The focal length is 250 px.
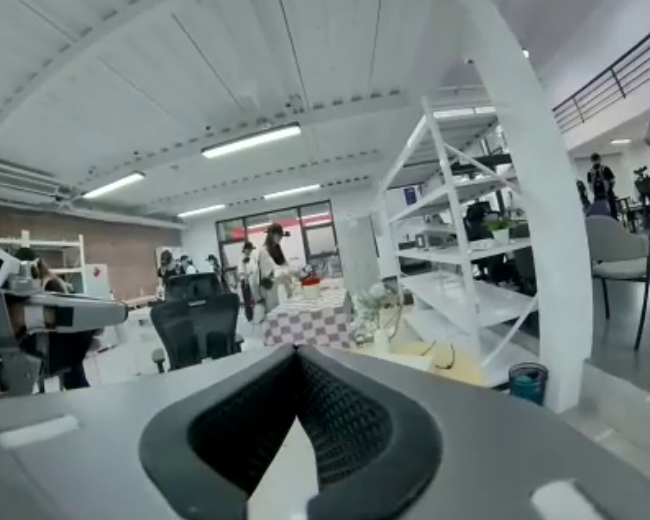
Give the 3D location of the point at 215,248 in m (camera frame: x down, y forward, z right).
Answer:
(-0.191, 4.620, -2.156)

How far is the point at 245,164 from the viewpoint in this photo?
3.95 m

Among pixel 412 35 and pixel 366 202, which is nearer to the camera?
pixel 412 35

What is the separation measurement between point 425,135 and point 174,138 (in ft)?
9.52

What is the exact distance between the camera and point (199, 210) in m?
4.62

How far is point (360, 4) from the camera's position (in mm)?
1254

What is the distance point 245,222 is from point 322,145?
2.06 meters

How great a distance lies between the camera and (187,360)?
4.463ft

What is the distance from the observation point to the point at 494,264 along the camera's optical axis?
2265mm

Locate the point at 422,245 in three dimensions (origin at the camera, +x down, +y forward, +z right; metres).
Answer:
(-0.128, 2.359, 0.952)

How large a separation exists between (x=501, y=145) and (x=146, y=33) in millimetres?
8838

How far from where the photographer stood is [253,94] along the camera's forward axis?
5.831ft

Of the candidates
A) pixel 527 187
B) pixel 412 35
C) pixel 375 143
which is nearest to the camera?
pixel 527 187

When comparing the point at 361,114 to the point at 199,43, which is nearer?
the point at 199,43

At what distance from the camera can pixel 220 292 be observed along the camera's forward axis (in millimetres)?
1470

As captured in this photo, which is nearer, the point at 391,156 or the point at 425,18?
the point at 425,18

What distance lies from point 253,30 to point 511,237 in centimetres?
237.1

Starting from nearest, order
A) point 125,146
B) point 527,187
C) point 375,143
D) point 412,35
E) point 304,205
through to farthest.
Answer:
point 527,187, point 412,35, point 125,146, point 375,143, point 304,205

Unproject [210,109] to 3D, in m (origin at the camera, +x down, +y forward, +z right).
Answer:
(-1.618, 2.188, -1.225)

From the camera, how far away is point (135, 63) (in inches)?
49.37

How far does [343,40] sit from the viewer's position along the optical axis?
1.62 metres

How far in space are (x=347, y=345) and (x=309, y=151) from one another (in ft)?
10.75

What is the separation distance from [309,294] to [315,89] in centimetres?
215.6
